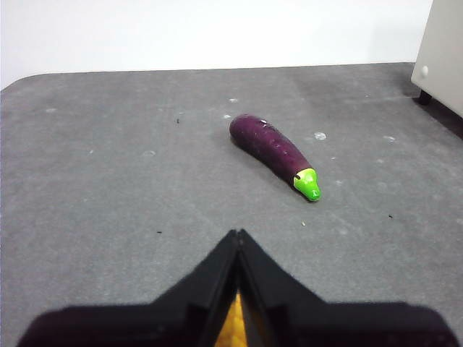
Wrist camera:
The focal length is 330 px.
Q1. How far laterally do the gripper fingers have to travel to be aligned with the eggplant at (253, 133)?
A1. It's 1.9 cm to the right.

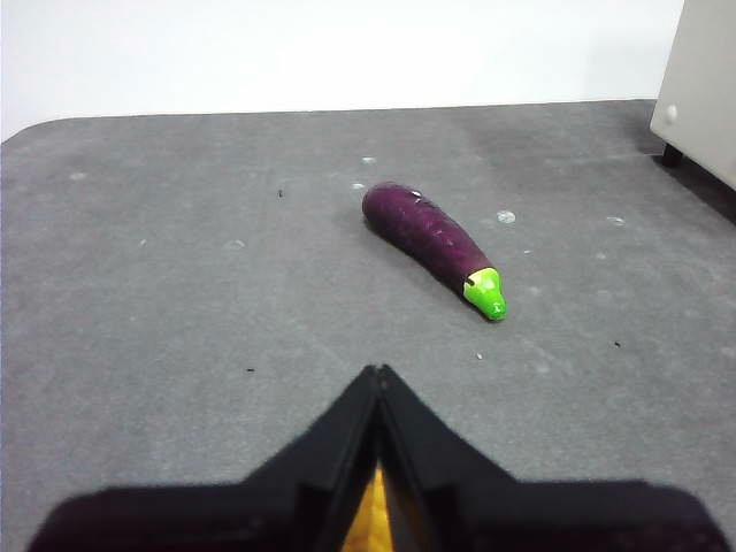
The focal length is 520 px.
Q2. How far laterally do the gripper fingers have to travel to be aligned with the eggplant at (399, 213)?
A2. It's 1.6 cm to the right.

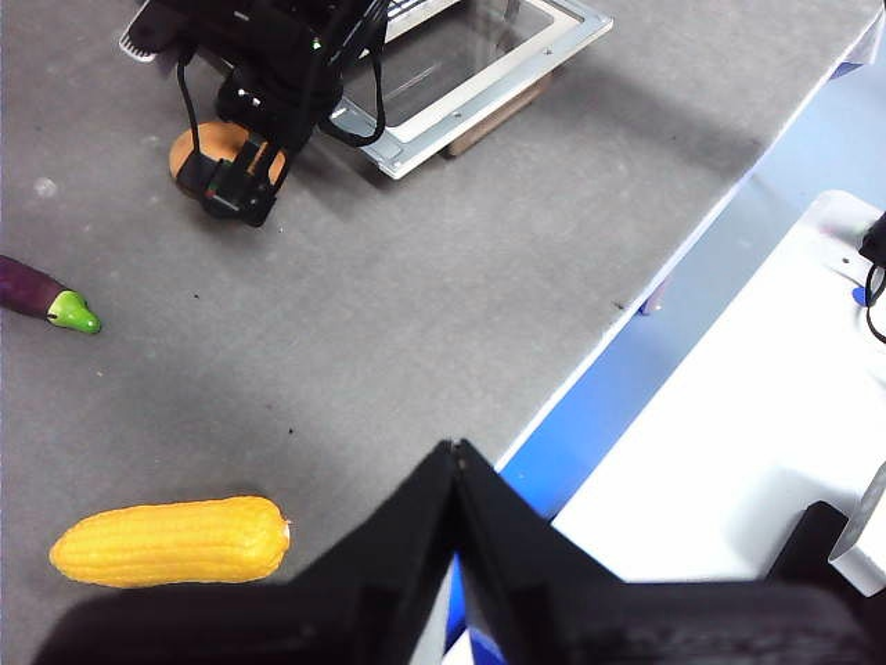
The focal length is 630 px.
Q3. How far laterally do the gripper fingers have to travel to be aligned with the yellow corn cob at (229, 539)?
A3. It's 12.6 cm to the left.

